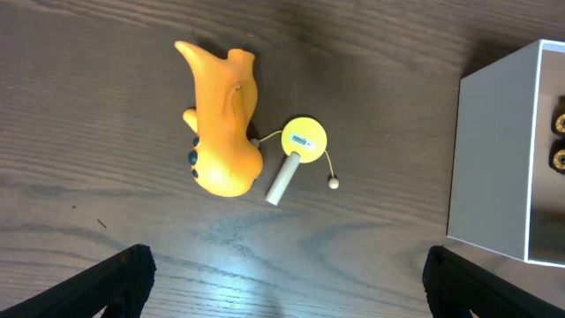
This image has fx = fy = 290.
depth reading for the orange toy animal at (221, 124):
25.3 centimeters.
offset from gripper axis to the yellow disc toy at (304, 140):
Right: 2.1 centimeters, then down: 4.6 centimeters.
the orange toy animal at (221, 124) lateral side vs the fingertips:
Left.
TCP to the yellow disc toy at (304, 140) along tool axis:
21.9 centimeters.
